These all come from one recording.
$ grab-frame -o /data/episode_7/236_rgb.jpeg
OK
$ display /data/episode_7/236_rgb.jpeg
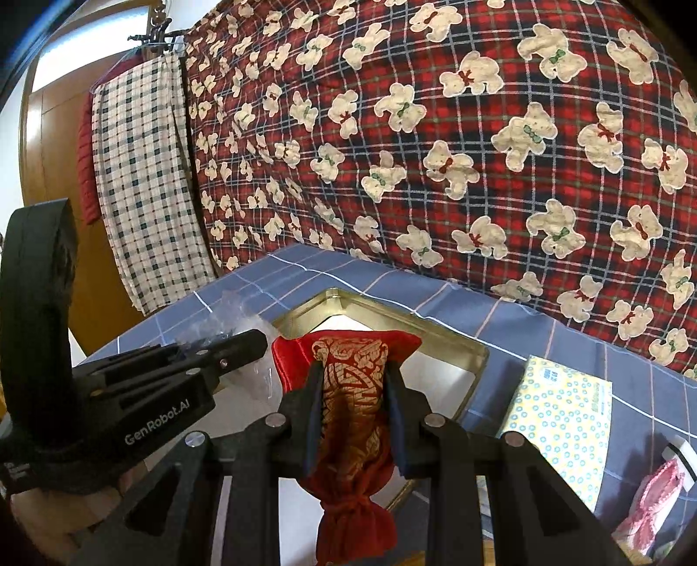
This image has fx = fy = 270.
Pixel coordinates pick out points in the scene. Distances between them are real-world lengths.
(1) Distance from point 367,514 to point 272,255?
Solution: 53.9 cm.
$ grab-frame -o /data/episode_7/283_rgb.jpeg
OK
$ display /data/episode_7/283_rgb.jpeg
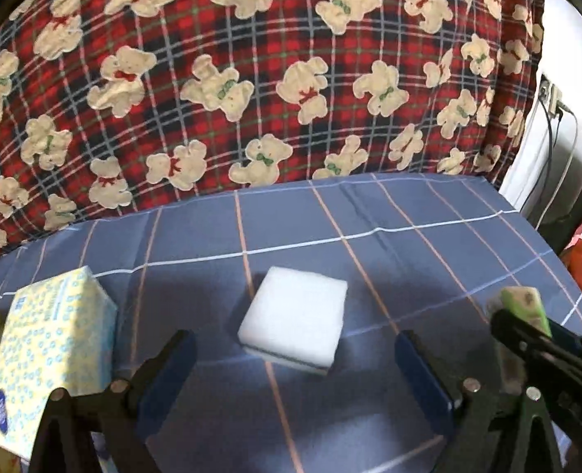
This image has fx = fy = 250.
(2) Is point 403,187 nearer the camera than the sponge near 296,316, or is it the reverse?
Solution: The sponge near 296,316.
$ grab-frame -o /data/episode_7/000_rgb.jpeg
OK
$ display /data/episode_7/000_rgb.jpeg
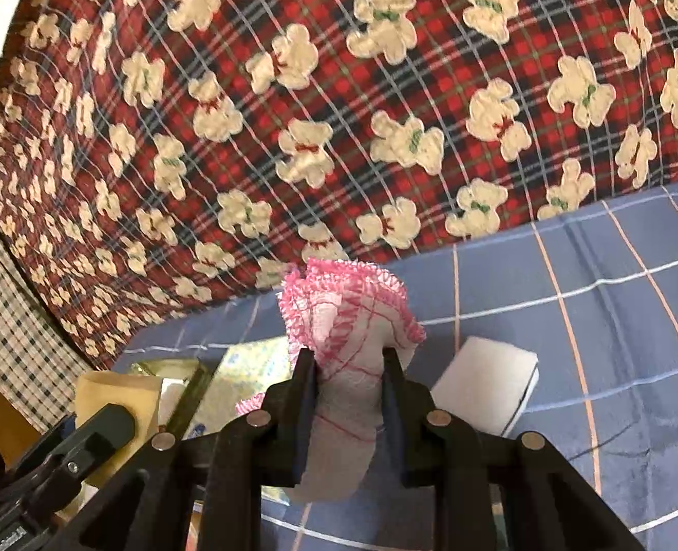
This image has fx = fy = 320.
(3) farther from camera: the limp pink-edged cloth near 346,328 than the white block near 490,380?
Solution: No.
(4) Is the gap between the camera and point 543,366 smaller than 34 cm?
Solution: Yes.
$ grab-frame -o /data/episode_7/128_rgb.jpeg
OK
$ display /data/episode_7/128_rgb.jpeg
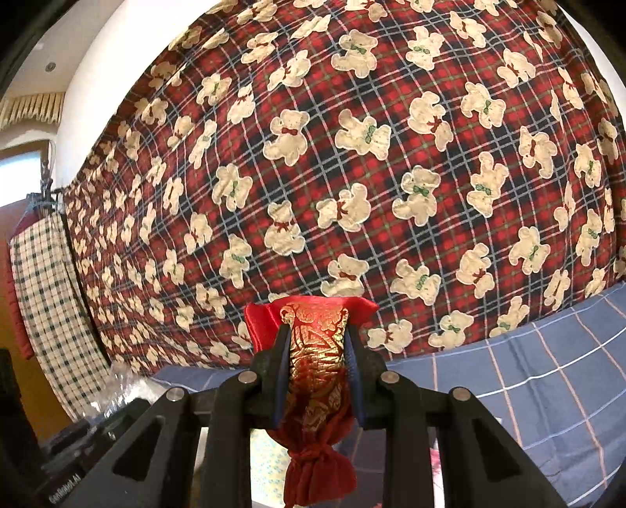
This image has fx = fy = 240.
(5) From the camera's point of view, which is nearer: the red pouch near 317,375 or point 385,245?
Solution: The red pouch near 317,375.
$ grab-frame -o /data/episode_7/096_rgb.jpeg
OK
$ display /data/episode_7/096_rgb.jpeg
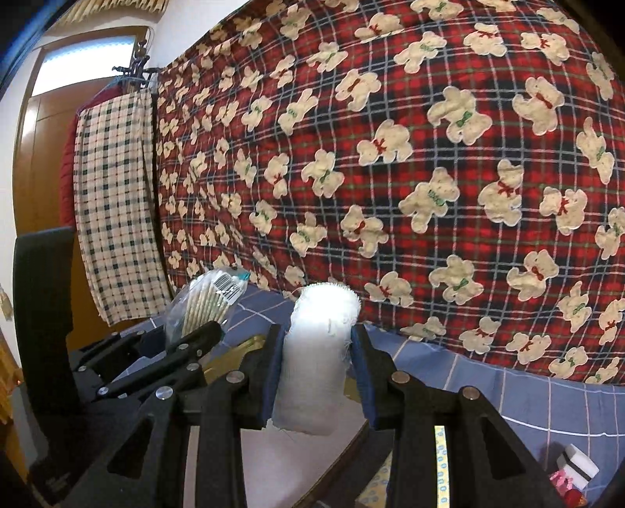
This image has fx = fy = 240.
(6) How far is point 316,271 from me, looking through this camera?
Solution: 41.5 cm.
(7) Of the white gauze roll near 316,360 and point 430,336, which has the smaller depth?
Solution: The white gauze roll near 316,360.
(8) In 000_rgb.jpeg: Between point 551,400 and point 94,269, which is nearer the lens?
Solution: Point 551,400.
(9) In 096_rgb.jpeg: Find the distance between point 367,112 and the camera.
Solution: 25.6 cm.
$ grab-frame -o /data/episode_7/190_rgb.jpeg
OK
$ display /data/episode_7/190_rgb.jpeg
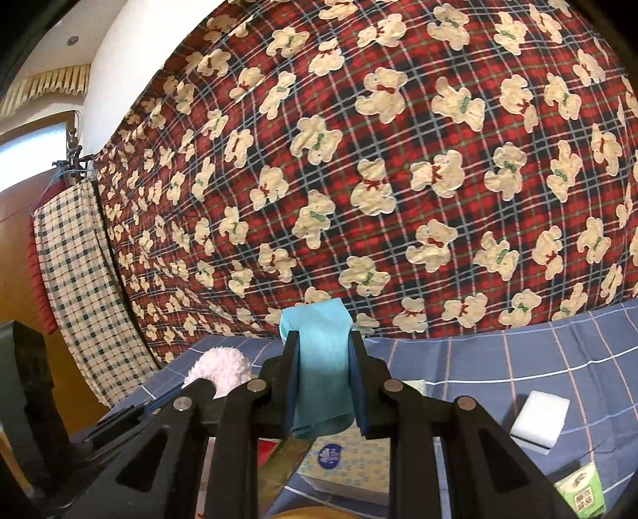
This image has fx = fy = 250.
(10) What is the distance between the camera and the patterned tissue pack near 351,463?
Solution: 15.7 cm.
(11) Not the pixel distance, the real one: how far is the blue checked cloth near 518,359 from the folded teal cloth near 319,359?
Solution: 30.4 cm.
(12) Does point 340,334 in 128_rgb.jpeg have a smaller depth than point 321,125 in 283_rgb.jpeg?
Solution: Yes.
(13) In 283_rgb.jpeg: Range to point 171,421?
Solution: 10.3 cm.
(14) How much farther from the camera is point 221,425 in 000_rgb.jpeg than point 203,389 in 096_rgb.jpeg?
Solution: 12.5 cm.
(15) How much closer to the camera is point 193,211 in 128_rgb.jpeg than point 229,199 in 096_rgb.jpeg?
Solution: 13.3 cm.
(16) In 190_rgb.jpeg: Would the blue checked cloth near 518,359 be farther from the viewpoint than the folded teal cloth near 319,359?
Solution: Yes.
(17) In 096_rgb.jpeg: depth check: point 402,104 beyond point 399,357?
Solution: No.
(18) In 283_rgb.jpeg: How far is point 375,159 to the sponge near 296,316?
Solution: 26.2 cm.
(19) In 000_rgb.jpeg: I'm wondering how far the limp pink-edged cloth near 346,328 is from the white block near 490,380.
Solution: 11.1 cm.
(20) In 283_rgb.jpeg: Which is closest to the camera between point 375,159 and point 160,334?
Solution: Point 160,334.
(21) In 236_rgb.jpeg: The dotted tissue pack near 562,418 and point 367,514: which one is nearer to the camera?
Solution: Point 367,514.
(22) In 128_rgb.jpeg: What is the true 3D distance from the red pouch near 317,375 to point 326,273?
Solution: 24.0 cm.
